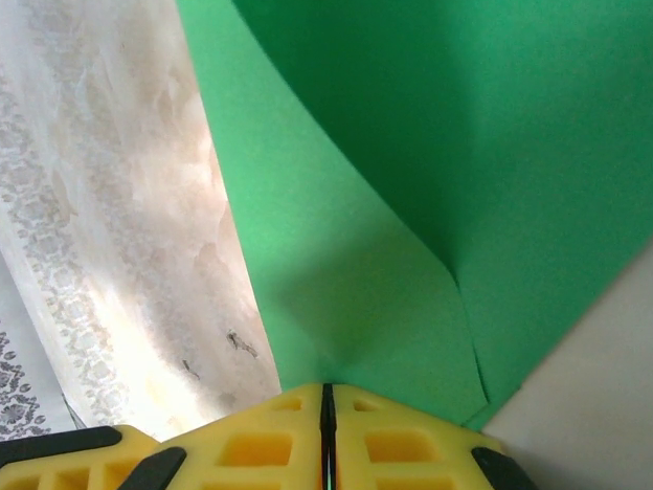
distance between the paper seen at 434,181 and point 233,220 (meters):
0.056
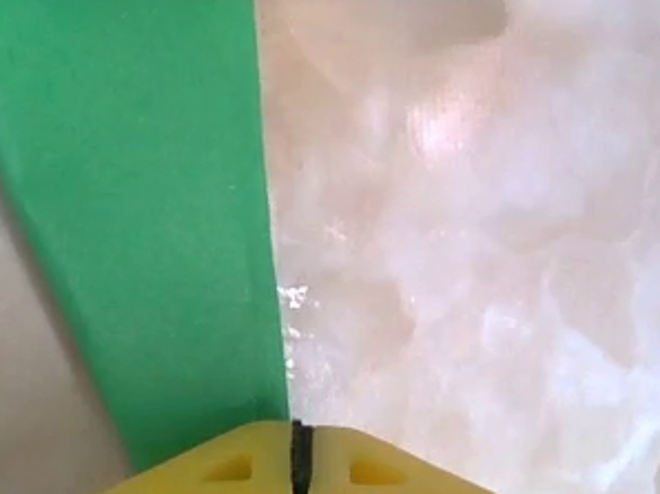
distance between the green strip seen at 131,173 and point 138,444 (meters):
0.028
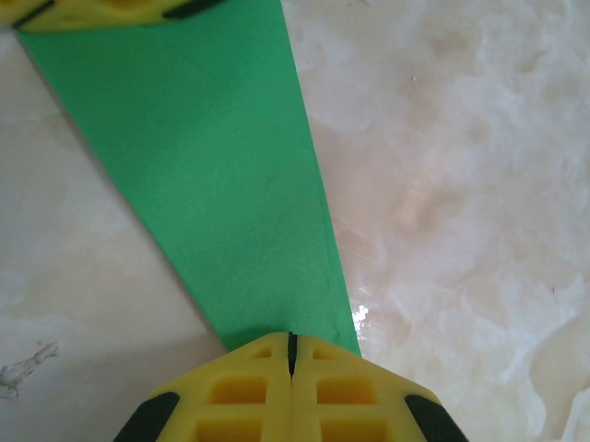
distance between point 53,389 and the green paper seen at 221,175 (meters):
0.063
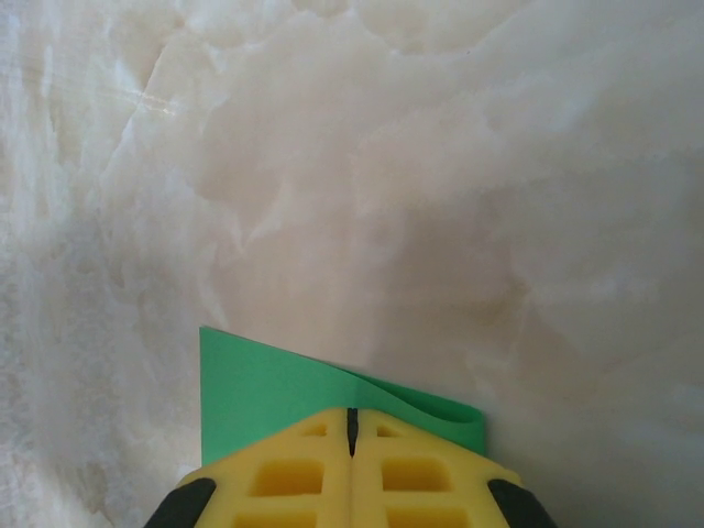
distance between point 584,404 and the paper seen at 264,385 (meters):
0.079
